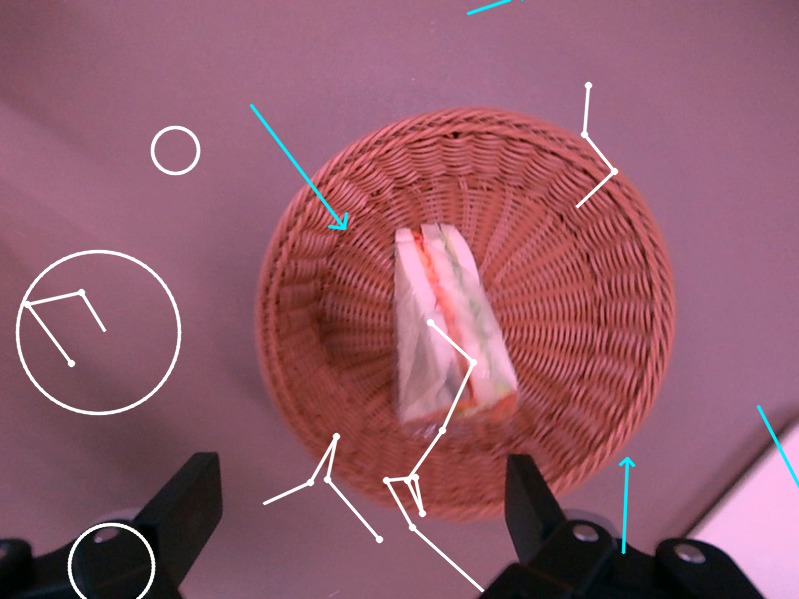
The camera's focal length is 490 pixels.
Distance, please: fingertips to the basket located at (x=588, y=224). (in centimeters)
The gap is 26.5 cm.
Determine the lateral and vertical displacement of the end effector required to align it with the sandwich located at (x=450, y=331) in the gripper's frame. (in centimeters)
Shift 4.1 cm to the right and 1.6 cm up.
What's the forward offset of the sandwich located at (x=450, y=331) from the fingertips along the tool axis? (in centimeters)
Close to 13.1 cm.
